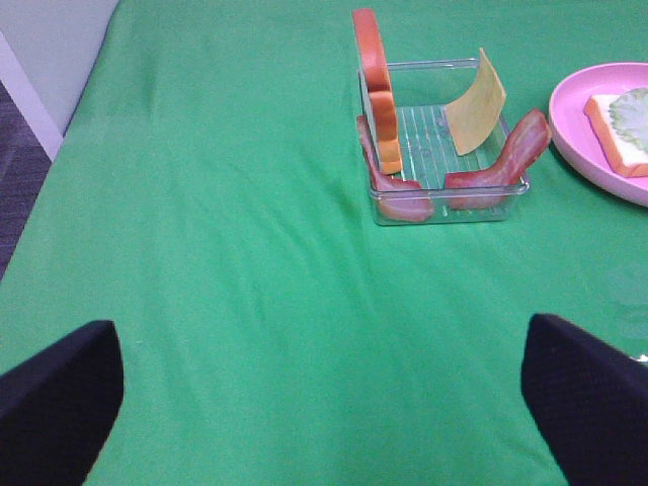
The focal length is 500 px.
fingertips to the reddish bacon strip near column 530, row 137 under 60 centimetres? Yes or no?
Yes
